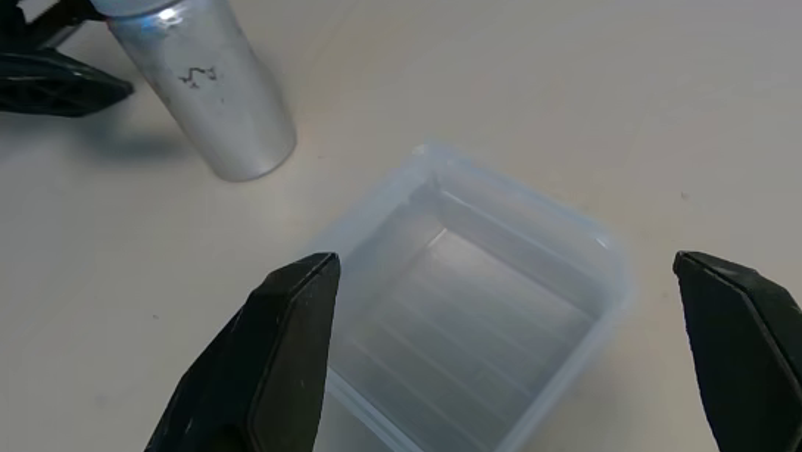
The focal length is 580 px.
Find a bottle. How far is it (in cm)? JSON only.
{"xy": [168, 13], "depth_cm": 24.7}
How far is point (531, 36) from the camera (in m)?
0.359
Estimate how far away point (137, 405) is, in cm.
23.9
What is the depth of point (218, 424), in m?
0.073
